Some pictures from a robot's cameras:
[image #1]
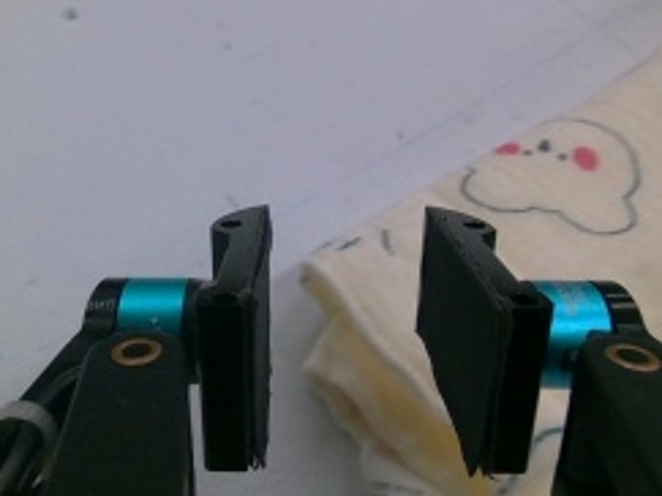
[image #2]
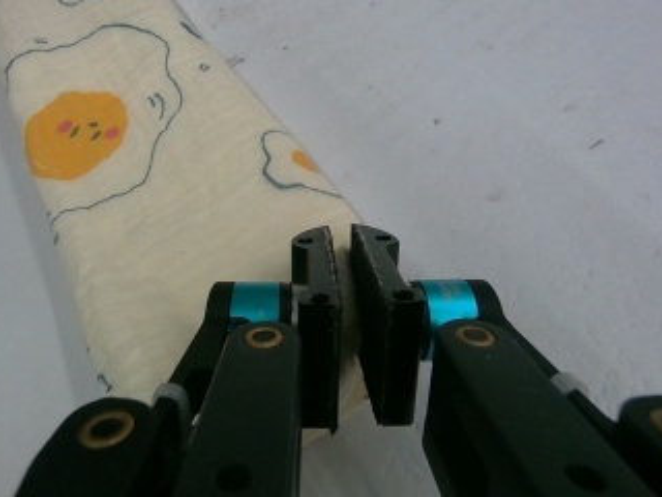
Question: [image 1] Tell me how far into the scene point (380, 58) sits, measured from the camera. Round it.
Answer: Roughly 9 in from the viewpoint.

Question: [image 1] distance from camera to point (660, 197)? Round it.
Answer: 7 in, roughly.

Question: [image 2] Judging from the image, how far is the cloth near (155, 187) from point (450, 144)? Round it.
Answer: It's about 3 in.

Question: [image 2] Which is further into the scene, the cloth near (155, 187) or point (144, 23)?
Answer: That's point (144, 23).

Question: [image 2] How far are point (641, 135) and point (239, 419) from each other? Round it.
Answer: About 5 in apart.

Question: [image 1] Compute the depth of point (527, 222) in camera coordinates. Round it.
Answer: I'd estimate 6 in.

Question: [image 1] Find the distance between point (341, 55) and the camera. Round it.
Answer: It's about 9 in away.

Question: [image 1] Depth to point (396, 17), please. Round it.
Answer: It's about 10 in away.

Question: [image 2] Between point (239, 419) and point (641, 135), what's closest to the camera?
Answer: It's point (239, 419).

